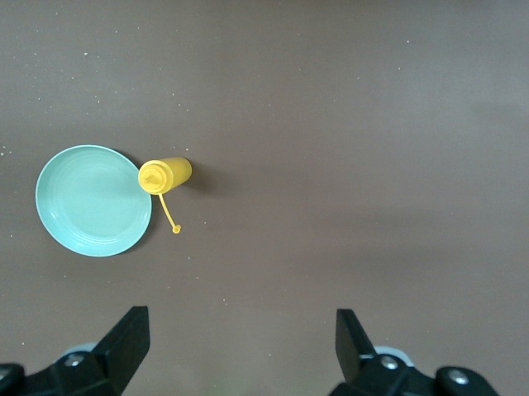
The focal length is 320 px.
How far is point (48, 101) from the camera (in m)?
0.542
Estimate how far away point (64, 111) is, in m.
0.546
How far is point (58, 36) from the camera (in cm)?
52.3
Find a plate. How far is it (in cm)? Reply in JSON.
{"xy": [94, 208], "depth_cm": 57.3}
